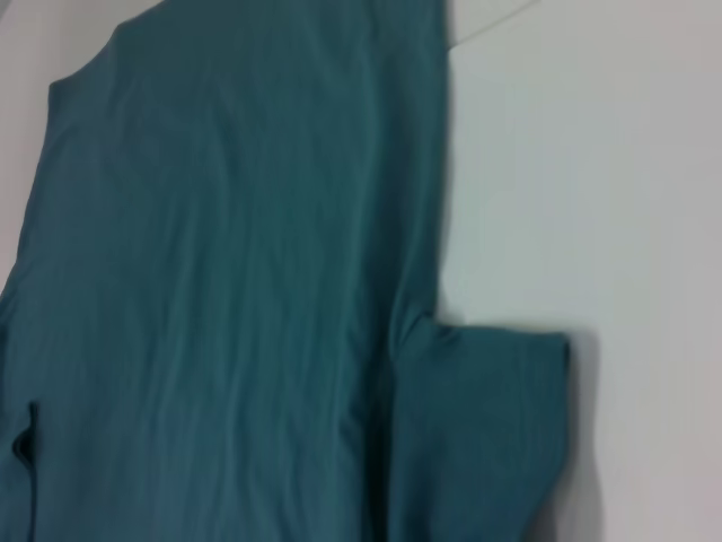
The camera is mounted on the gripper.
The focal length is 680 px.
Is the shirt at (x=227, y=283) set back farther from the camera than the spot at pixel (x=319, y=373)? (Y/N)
Y

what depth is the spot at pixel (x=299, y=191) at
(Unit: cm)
roughly 44.5cm

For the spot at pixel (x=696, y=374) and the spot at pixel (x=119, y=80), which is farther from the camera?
the spot at pixel (x=119, y=80)

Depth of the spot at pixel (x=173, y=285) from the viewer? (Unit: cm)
roughly 50.0cm

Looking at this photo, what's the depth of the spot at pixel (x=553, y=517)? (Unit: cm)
roughly 27.1cm

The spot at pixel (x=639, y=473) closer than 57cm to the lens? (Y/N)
Y

